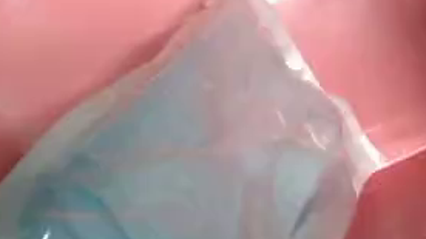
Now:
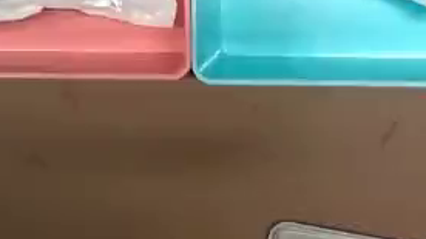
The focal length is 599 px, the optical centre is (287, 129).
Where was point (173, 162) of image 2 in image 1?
out of view
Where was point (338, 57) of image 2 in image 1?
out of view
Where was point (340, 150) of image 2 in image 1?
out of view
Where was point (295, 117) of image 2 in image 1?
out of view
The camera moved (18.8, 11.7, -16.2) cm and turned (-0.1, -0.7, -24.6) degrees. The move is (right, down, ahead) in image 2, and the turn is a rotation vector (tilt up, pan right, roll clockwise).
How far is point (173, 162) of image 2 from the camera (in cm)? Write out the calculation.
In image 1: out of view, so can't triangulate
Estimated depth ≈ 56.4 cm
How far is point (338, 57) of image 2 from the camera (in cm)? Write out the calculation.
In image 1: out of view, so can't triangulate
Estimated depth ≈ 53.9 cm
